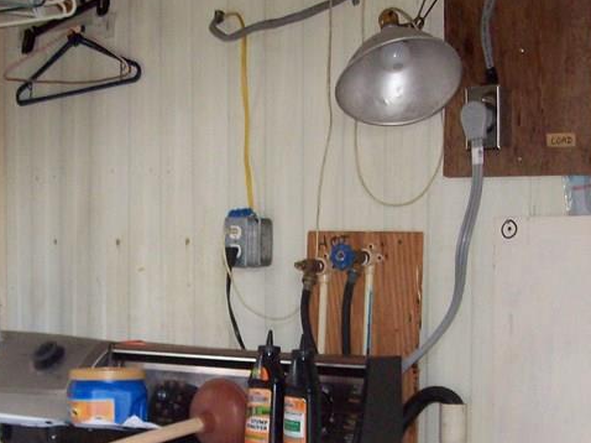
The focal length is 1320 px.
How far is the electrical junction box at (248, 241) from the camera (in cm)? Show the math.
Edge pixels: (247, 207), (247, 269)
Physical size ≈ 13.5 cm
Apparent size = 269 - 207 = 62 px
Distance = focal length · physical size / apparent size = 1320 · 13.5 / 62 = 287.4 cm
